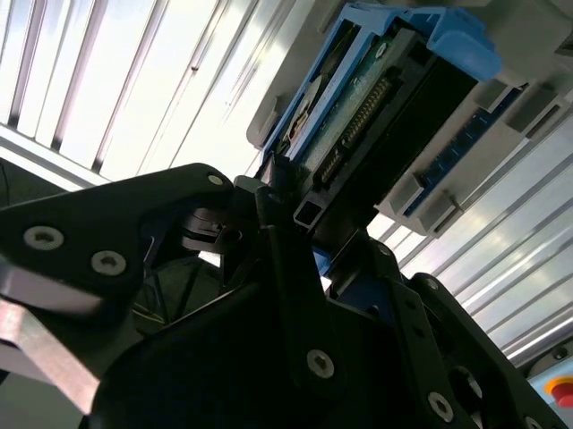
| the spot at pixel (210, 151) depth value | 329 mm |
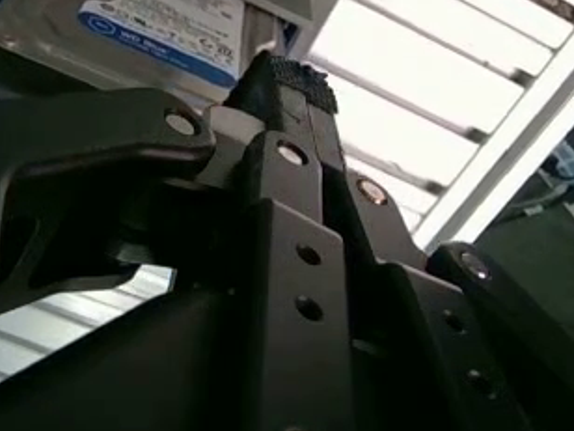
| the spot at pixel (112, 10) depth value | 253 mm |
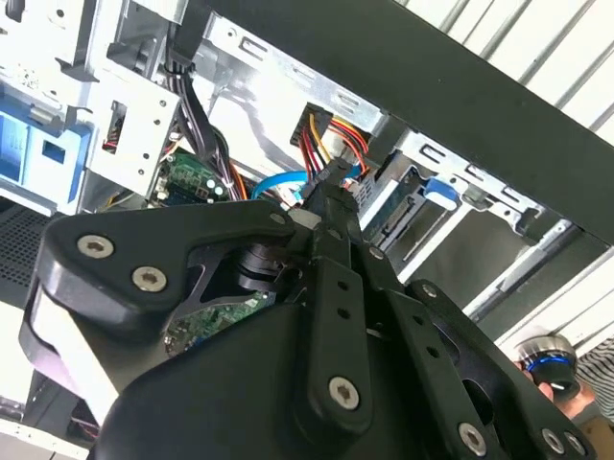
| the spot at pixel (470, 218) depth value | 300 mm |
